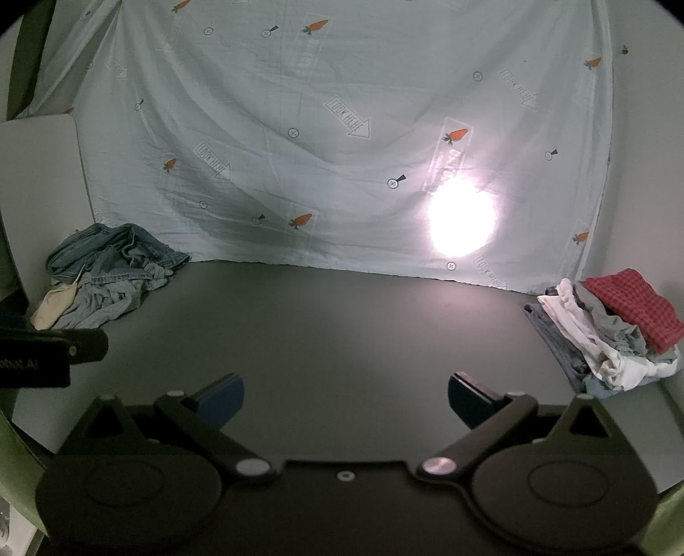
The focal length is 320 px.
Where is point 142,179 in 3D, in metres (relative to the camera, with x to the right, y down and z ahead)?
(-0.657, -0.372, 0.800)

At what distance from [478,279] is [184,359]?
2.606ft

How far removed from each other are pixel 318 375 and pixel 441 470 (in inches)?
18.92

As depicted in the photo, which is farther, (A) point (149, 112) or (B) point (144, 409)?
(A) point (149, 112)

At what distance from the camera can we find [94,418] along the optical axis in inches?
2.39

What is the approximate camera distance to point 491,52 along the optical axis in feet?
1.884

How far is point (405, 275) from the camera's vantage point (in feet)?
2.927

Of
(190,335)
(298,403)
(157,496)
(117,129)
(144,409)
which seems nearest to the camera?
(157,496)

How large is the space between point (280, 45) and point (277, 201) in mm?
448

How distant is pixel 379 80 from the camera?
65.4 centimetres

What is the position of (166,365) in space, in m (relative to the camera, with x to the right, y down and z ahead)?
(-0.334, 0.127, 0.501)

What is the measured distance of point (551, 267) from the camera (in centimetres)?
80.6

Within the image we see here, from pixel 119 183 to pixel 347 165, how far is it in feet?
2.432

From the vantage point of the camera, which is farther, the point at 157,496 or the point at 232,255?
the point at 232,255

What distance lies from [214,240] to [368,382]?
2.246 ft

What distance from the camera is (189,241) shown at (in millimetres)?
915

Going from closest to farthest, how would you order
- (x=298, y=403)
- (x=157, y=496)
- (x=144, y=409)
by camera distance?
(x=157, y=496) → (x=144, y=409) → (x=298, y=403)

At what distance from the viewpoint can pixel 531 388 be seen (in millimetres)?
486

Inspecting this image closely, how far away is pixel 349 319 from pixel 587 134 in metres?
0.871

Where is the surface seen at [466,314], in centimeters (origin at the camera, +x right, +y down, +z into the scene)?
(28.5, 4.3, 71.9)

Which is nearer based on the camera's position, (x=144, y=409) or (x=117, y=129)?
(x=144, y=409)

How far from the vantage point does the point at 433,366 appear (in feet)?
1.807

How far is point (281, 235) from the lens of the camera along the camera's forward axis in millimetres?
866
